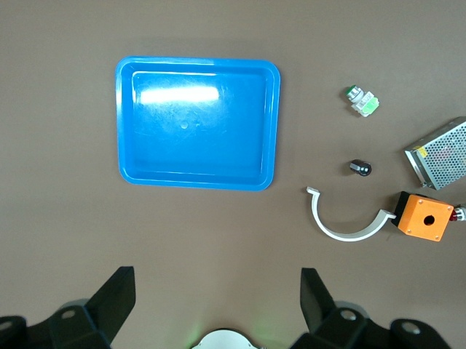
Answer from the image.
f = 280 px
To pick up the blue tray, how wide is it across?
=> I'd put it at 33.1 centimeters.
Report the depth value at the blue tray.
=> The camera is 60.3 centimeters from the blue tray.
